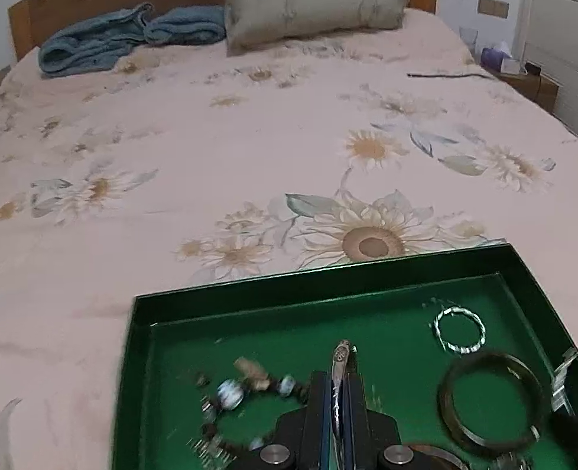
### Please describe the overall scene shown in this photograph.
A green tray holding several ring-shaped pieces that resemble jewellery, including a beaded one, rests on a bed with a floral cover. Dark gripper jaws extend into the view from the bottom edge, near a slender metallic item. A pillow and folded blue-grey fabric lie at the far end of the bed.

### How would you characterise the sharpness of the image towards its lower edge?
Somewhat soft and blurry

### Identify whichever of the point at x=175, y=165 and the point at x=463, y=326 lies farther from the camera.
The point at x=175, y=165.

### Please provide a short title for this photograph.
Jewellery Tray on a Floral Bed

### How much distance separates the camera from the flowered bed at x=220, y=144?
Approx. 20 inches.

